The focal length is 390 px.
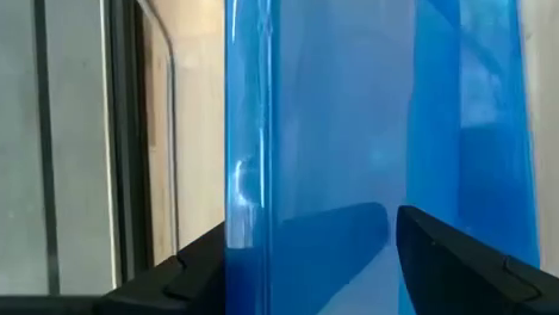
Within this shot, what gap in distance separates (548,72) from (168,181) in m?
0.242

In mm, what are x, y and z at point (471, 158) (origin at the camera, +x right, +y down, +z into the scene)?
(85, 0, 167)

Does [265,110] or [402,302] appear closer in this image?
[265,110]

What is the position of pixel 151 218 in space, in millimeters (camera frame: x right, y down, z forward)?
(-95, 46, 291)

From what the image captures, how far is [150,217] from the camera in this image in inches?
11.42

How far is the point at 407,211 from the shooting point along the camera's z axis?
0.327 feet

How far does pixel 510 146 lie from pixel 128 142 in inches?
9.54

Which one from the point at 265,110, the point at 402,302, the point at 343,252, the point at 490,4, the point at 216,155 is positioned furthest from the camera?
the point at 216,155

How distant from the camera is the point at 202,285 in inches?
2.53

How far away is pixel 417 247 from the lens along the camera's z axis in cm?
8.9

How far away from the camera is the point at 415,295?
0.299 feet

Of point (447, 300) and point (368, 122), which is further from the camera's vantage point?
point (368, 122)

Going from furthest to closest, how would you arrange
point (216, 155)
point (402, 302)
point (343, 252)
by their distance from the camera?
point (216, 155)
point (402, 302)
point (343, 252)

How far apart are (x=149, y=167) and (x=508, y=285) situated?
266mm

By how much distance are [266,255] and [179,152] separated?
21.9 cm

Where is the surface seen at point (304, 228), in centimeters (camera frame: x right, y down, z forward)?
(0.5, 1.5, 8.1)

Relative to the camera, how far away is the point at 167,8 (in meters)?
0.283

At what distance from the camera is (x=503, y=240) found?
0.164 meters

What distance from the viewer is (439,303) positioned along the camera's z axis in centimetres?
8.0

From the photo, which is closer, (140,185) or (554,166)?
(554,166)

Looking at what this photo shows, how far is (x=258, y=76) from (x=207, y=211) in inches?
8.17

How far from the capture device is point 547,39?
0.588 ft

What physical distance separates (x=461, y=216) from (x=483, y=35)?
8.0 cm
